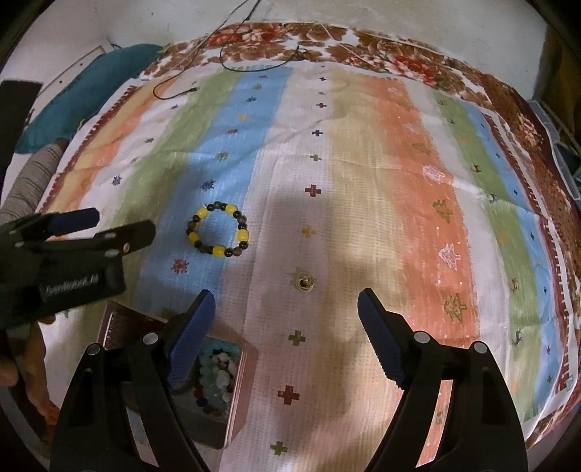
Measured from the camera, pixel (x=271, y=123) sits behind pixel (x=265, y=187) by 7 cm.
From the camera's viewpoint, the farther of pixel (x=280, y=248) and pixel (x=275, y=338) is pixel (x=280, y=248).
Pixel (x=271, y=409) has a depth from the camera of 16 cm.
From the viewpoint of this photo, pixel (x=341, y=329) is 20 cm away.
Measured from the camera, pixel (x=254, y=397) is 17 cm away.
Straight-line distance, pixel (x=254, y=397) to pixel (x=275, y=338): 6 cm.
